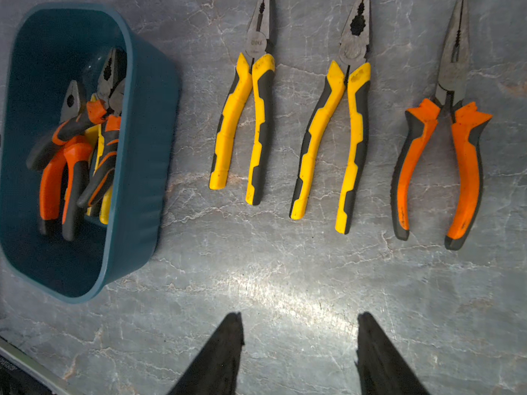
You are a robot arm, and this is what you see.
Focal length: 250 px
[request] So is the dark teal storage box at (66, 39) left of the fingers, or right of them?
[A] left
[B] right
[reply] A
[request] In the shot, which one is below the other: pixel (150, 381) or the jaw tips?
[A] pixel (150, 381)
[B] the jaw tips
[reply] A
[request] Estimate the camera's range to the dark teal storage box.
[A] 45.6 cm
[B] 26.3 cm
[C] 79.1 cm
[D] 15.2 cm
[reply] B
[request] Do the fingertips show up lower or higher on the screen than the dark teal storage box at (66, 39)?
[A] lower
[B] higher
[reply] A
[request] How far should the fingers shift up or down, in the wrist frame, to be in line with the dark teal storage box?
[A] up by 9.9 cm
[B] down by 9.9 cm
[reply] A
